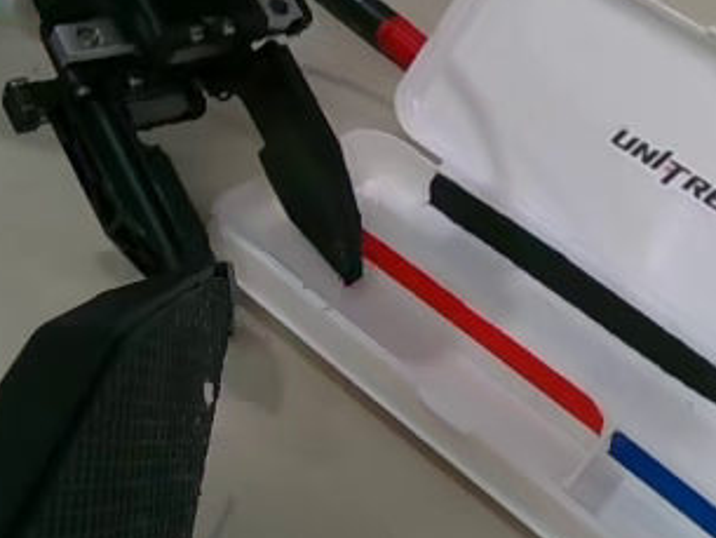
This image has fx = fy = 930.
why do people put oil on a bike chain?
oil cuts down friction and helps stop the chain from rusting.

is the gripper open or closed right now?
the gripper is open, with a clear gap between its fingers.

I'm trying to tell which is farther from the camera, the spot at x=252, y=485 or the pencil case near x=679, y=153.
The pencil case near x=679, y=153.

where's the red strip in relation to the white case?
the red strip is inside the open white case.

How far is the spot at x=334, y=461 from where the picture was taken?
22.8 cm.

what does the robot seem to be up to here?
it seems to be handling an open white case, maybe to put something in it or take something out.

